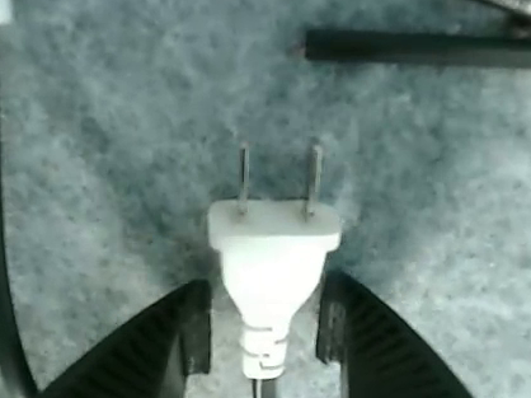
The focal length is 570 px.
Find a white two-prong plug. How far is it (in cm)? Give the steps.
Location: (272, 244)
Edges: (221, 272), (338, 241)
Apparent size = sqrt((338 - 221)**2 + (272 - 241)**2) = 121 px
True size ~ 2.5 cm
Depth = focal length * true size / apparent size = 570 * 2.5 / 121 = 11.8 cm
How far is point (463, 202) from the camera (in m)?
0.116
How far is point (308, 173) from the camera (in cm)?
11.5
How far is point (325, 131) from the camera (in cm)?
11.1
